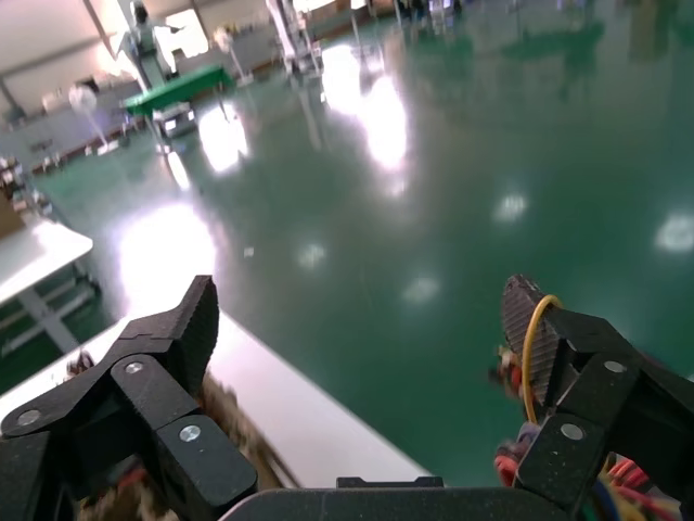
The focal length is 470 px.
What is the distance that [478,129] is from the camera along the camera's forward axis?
3.520 metres

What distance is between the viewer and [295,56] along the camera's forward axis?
7.118 m

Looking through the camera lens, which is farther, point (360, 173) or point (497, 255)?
point (360, 173)

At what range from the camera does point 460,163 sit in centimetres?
313.8

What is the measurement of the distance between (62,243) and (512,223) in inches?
83.64

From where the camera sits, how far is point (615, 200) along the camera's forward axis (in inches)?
93.56

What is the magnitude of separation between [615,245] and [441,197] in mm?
1006

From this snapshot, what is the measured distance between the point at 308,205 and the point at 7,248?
1.744 meters

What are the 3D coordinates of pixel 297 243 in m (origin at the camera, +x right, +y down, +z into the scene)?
(-0.299, -0.101, 2.833)

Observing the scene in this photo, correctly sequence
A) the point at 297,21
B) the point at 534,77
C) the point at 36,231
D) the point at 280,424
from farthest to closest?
the point at 297,21
the point at 534,77
the point at 36,231
the point at 280,424

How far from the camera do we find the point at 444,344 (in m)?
1.895

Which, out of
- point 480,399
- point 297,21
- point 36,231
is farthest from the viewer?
point 297,21

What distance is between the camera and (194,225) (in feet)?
11.302

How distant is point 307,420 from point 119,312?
7.728 ft

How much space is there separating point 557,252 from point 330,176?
182.0cm

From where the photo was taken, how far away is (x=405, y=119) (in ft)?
13.351

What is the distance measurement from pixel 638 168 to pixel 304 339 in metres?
1.979

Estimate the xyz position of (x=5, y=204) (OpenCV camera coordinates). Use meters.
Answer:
(-1.702, -0.279, 2.273)

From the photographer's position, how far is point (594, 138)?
2.951m

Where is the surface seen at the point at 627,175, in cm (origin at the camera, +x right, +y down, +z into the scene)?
(147.0, -44.7, 253.6)

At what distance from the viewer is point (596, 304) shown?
6.116ft

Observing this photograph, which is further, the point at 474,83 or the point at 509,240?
the point at 474,83

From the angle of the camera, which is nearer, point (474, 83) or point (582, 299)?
point (582, 299)
